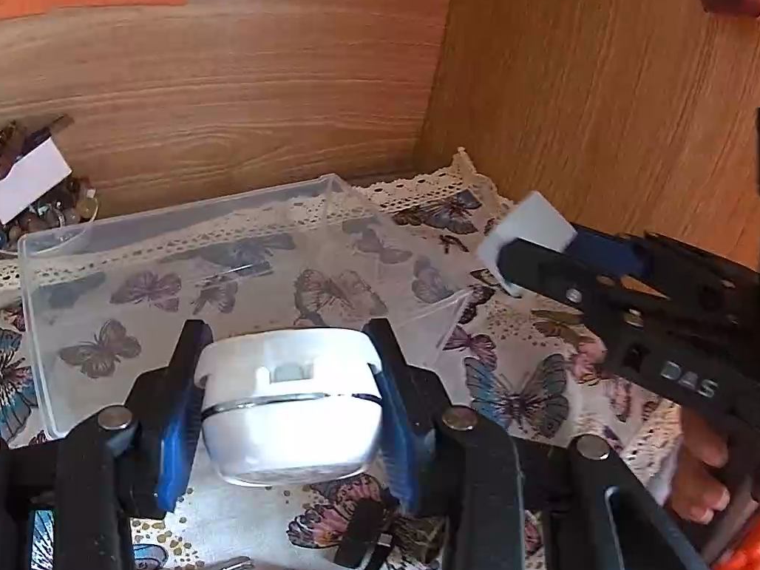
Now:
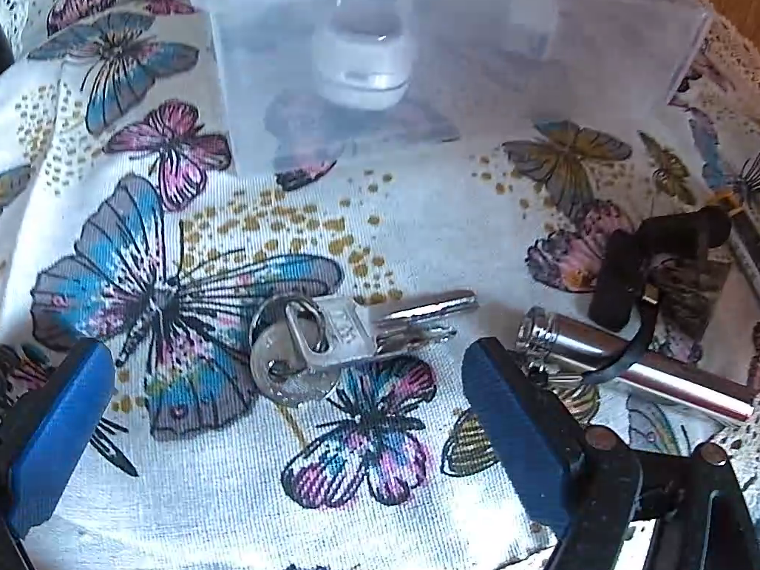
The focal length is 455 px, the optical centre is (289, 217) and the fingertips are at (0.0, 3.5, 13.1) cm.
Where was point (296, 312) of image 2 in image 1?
out of view
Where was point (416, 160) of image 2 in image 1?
[208, 479]
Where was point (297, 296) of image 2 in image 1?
out of view
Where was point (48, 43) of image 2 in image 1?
out of view
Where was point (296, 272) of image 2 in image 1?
[139, 554]
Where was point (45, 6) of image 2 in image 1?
out of view
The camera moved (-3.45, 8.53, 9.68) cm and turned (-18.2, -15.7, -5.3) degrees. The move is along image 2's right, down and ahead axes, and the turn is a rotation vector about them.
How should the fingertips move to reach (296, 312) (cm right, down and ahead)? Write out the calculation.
In image 1: out of view, so can't triangulate
Depth ≈ 12.4 cm
Right of the camera = (x - centre x) · depth / focal length = (296 - 289) · 12.4 / 455 = 0.2 cm
Down from the camera = (y - centre y) · depth / focal length = (312 - 217) · 12.4 / 455 = 2.6 cm
From the fingertips = (right, down, depth) - fingertips = (0.2, 2.6, 12.4) - (0.0, 3.5, 13.1) = (0.2, -0.9, -0.7) cm
Would closing now pinch that exact spot? yes
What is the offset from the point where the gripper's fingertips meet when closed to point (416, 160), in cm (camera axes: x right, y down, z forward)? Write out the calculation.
In image 1: (208, 479)
Lens distortion: too large to triangulate
Depth ≈ 16.4 cm
Right of the camera = (x - centre x) · depth / focal length = (416 - 289) · 16.4 / 455 = 4.6 cm
Down from the camera = (y - centre y) · depth / focal length = (160 - 217) · 16.4 / 455 = -2.1 cm
From the fingertips = (right, down, depth) - fingertips = (4.6, -2.1, 16.4) - (0.0, 3.5, 13.1) = (4.6, -5.6, 3.3) cm
Would closing now pinch that exact spot? no
